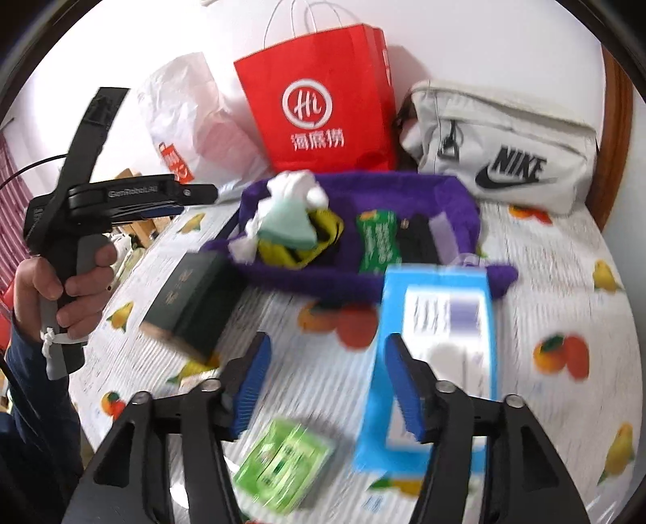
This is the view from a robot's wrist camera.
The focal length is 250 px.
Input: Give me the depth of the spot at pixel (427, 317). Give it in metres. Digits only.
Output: 0.165
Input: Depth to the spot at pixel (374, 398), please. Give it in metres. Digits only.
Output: 0.141
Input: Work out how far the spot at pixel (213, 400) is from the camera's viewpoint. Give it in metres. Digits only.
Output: 0.071
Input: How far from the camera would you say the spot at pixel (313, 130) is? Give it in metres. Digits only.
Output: 0.355
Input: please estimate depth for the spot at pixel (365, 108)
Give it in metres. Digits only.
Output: 0.302
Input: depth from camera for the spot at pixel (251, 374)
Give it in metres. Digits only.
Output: 0.091
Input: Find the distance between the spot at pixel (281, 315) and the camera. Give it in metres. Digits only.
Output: 0.268
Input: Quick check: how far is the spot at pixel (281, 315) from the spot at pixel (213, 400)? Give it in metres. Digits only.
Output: 0.198
